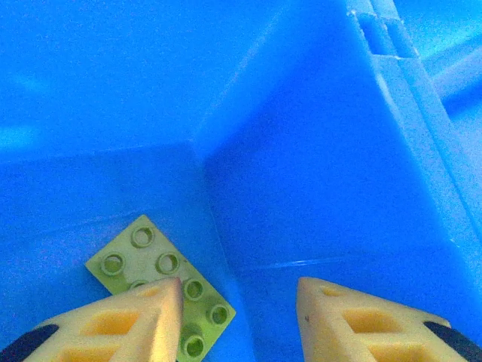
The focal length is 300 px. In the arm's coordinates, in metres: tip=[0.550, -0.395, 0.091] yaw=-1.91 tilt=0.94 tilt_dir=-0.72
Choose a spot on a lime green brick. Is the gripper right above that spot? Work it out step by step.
Lime green brick: at (144, 260)
Going straight down, the gripper lands at: (192, 297)
Offset right in the picture ≈ -0.022 m
Offset up in the picture ≈ 0.014 m
Picture right, in the arm's axes = (cos(yaw), sin(yaw)) = (cos(-1.91), sin(-1.91)) = (-0.333, -0.943)
Picture up, in the arm's axes = (-sin(yaw), cos(yaw)) = (0.943, -0.333)
Move = offset right · picture right + offset up · picture up = -0.022 · (-0.333, -0.943) + 0.014 · (0.943, -0.333) = (0.021, 0.016) m
Target = tip + move = (0.550, -0.395) + (0.021, 0.016) = (0.571, -0.379) m
Distance to move = √(0.021² + 0.016²) = 0.026 m
Lined up (within 0.02 m)? 0.026 ≥ 0.02, so no
